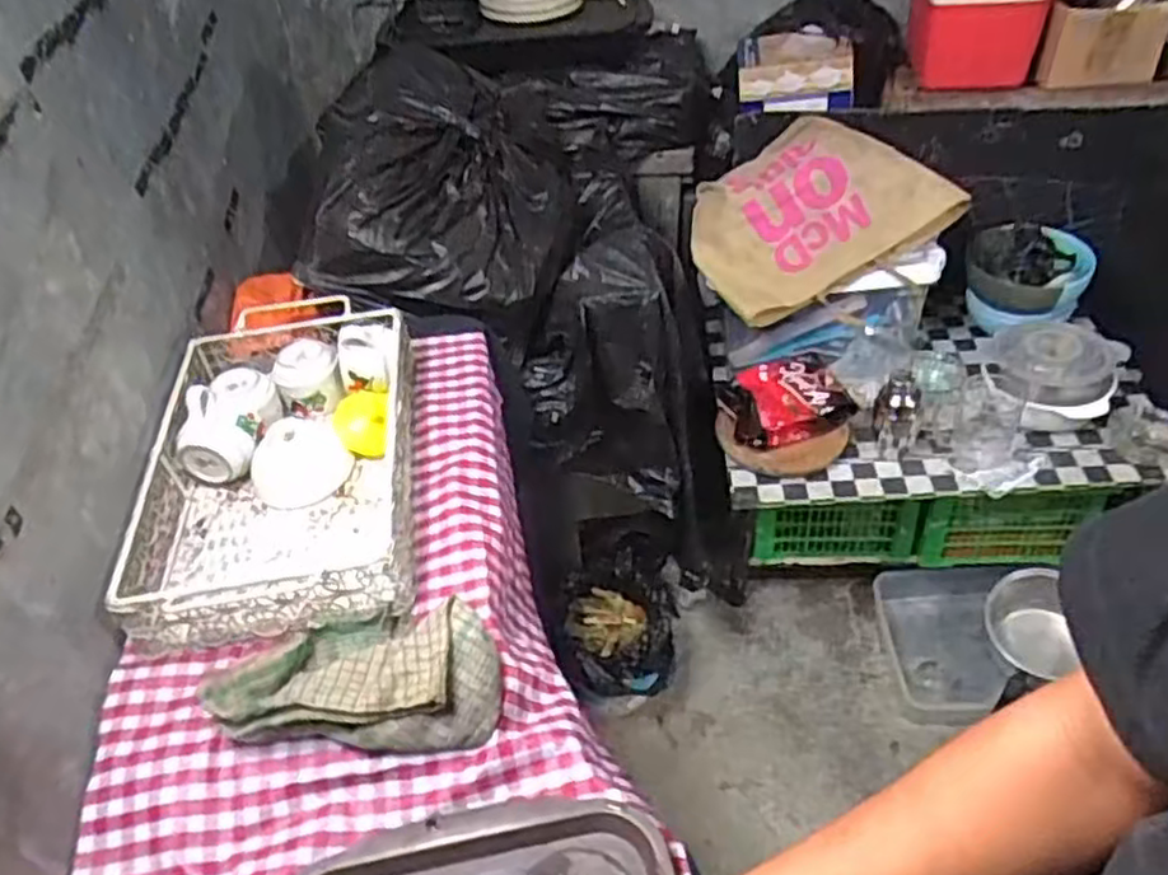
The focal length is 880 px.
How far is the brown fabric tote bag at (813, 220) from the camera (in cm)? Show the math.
Endpoints: (707, 285), (927, 166)
Real span ~ 42.0 cm
Apparent span = sqrt((927 - 707)**2 + (285 - 166)**2) = 250 px
Depth = focal length * real span / apparent span = 880 * 42.0 / 250 = 147.8 cm
